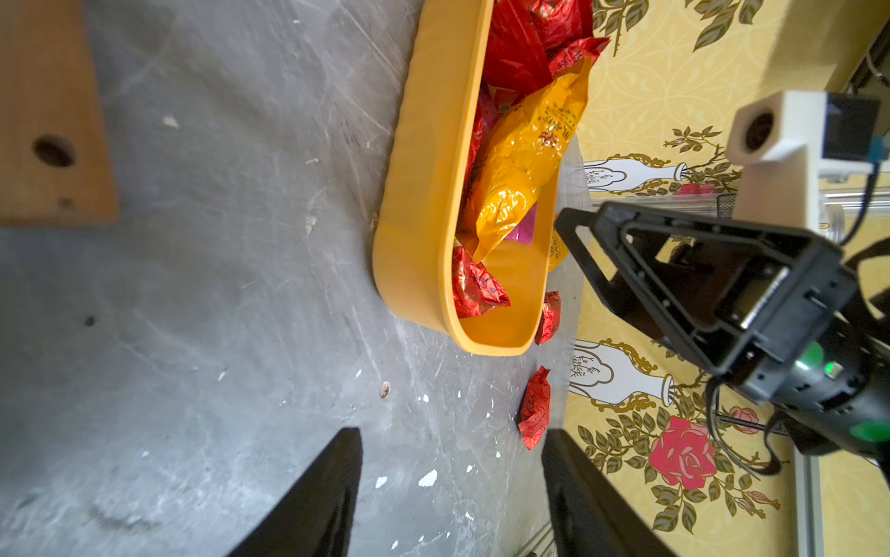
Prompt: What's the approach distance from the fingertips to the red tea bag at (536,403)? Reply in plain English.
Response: The red tea bag at (536,403): 0.250 meters.

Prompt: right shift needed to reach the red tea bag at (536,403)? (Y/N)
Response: Y

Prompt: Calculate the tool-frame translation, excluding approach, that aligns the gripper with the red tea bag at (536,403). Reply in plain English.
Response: The gripper should go 0.127 meters to the right and 0.267 meters down.

